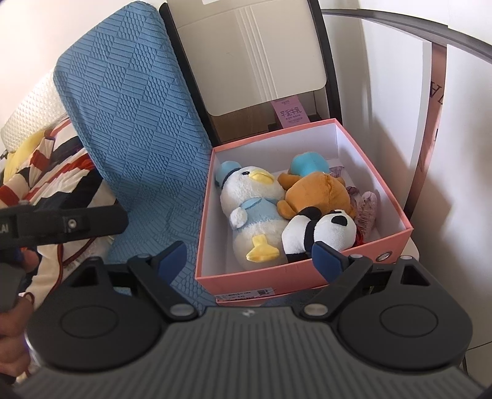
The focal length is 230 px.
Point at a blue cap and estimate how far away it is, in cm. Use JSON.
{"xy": [228, 168], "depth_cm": 45.8}
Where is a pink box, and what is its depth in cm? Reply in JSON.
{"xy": [272, 151], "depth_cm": 52.8}
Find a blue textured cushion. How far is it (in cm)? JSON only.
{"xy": [120, 83], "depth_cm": 40.1}
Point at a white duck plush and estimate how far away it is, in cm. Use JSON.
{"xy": [251, 191], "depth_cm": 38.6}
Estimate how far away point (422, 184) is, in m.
0.358
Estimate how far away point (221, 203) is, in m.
0.417
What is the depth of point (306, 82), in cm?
46.2
